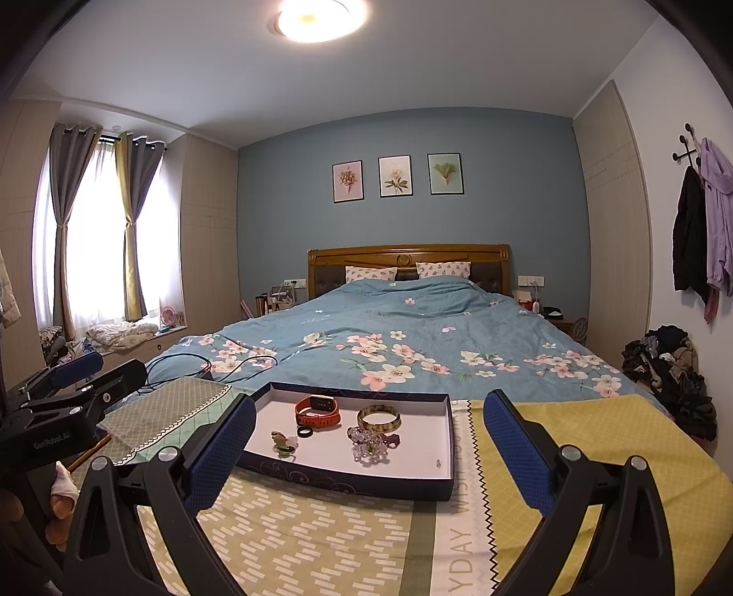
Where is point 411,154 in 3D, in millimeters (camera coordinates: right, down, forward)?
(393, -1488, 2242)

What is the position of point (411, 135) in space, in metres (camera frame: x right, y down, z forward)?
(0.400, -1.696, 2.202)

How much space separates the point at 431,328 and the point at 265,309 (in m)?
1.841

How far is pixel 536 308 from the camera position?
2093 mm

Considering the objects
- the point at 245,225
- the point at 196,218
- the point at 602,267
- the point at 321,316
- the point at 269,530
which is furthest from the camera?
the point at 245,225

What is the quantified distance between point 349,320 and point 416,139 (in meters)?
2.003

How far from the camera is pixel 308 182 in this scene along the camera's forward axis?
253.8 centimetres

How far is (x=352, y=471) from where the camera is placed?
0.933ft

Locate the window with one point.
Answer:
[106,234]

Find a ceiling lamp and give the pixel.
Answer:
(320, 18)

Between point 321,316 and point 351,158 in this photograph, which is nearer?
point 321,316

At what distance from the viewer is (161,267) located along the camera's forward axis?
7.195 ft

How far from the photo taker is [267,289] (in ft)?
9.419

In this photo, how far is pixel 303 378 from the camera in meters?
0.678

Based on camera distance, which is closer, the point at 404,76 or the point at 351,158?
the point at 404,76

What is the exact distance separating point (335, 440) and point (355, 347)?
52.9cm

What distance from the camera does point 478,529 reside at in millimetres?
184

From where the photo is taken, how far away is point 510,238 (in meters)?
2.167

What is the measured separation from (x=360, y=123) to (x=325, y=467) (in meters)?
2.882
